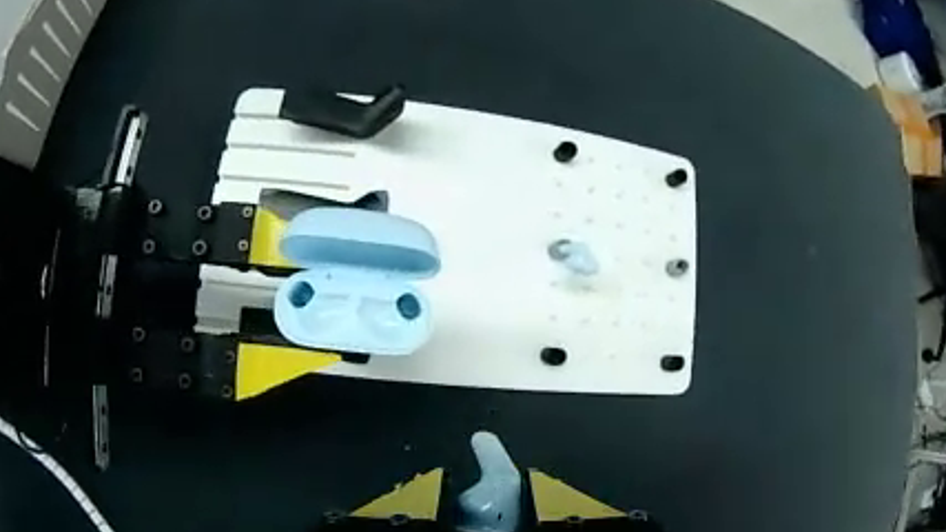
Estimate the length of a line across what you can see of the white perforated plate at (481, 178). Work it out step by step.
Real size: about 15.7 cm
Opposite edges: (442, 383), (468, 111)
Apparent size = sqrt((468 - 442)^2 + (383 - 111)^2) = 273 px
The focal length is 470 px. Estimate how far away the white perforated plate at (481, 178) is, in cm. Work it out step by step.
Depth = focal length * real size / apparent size = 470 * 15.7 / 273 = 27.0 cm
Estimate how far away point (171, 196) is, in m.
0.227
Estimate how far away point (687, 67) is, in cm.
31.2
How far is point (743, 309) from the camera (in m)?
0.302
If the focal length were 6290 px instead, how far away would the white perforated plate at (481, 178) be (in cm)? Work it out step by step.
Depth = focal length * real size / apparent size = 6290 * 15.7 / 273 = 361.7 cm
